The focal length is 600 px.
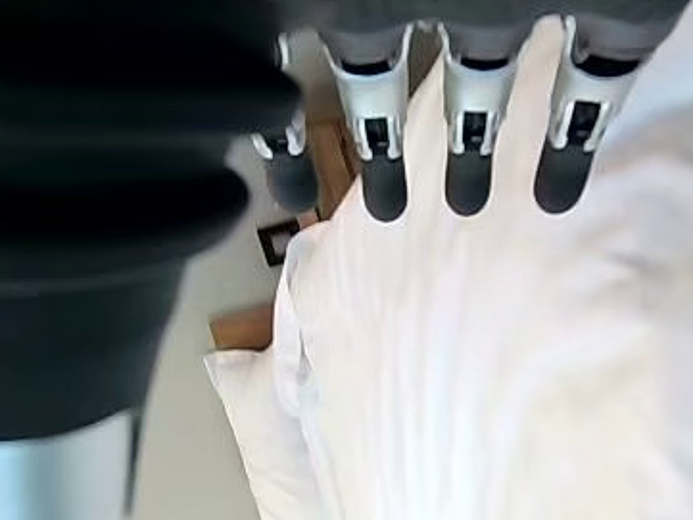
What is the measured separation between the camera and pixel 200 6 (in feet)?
0.198

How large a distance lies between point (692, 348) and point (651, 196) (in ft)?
0.202

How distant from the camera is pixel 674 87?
0.245 metres

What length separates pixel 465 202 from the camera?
0.195 m

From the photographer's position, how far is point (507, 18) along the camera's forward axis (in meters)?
0.094

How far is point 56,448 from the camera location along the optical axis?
64 mm

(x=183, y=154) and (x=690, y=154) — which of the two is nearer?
(x=183, y=154)

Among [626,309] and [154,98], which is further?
[626,309]

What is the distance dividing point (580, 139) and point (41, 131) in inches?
5.30

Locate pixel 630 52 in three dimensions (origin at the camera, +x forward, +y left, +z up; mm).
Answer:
(119, -56, 40)

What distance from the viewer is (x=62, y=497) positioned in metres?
0.066

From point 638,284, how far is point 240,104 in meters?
0.212

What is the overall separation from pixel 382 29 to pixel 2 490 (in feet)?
0.271

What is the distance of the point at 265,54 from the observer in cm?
6.7

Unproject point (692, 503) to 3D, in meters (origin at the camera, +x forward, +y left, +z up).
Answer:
(0.207, -0.126, -0.089)

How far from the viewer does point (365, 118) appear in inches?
6.53

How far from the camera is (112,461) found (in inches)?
2.76

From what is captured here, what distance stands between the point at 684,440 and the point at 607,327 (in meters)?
0.054

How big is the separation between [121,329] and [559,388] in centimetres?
25.2

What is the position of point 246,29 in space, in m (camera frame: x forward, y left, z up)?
(0.064, 0.010, 0.023)

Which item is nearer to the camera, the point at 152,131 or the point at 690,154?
the point at 152,131
